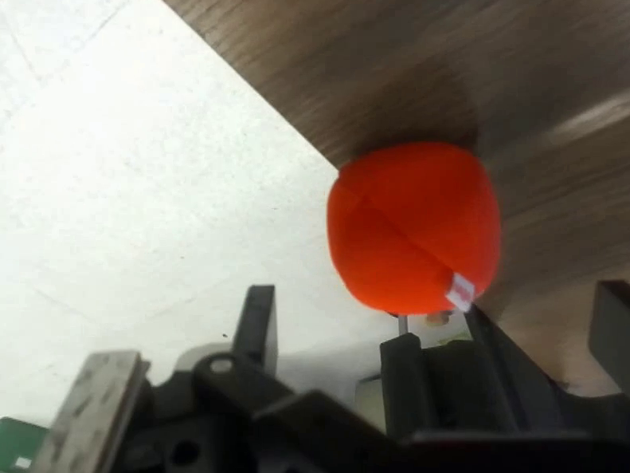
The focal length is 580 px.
the white tag at (462, 290) → the orange-red ball at (409, 224) length (m) = 0.023
the orange-red ball at (409, 224) distance from viewpoint (m) = 0.153
the orange-red ball at (409, 224) width estimate (m) = 0.049
depth reading for the white tag at (462, 290) (m) = 0.157
